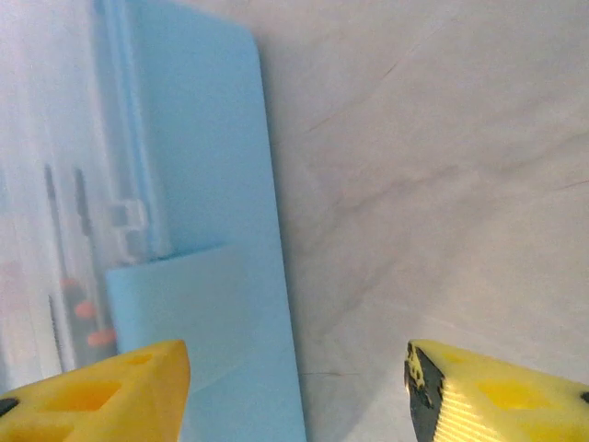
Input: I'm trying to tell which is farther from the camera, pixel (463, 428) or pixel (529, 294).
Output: pixel (529, 294)
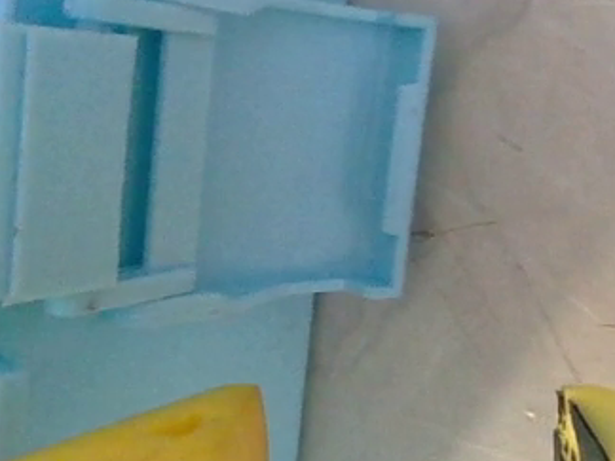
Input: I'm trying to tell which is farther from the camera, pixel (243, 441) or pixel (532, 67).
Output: pixel (532, 67)
